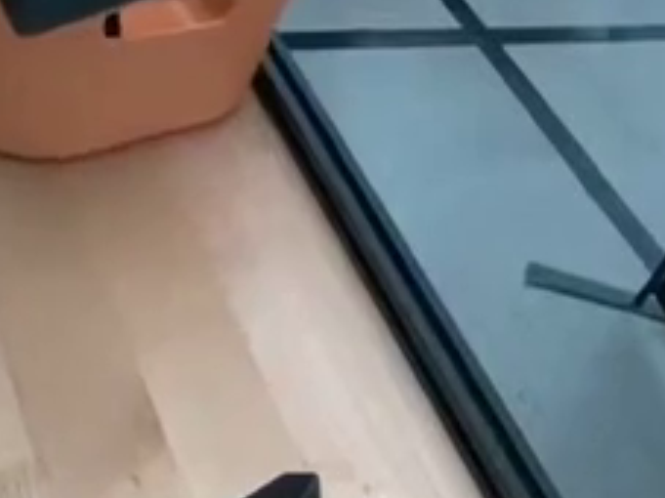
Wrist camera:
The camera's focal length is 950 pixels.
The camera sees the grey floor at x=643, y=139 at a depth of 211.9 cm.
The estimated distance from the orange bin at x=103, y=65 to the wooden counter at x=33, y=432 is 15.5 cm.
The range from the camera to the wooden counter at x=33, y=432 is 35.7 cm.
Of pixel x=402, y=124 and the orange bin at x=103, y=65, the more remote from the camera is pixel x=402, y=124.
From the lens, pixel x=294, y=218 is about 46.7 cm away.
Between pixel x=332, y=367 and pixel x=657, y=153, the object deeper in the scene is pixel x=657, y=153.
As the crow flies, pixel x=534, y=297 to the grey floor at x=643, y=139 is 64.1 cm.
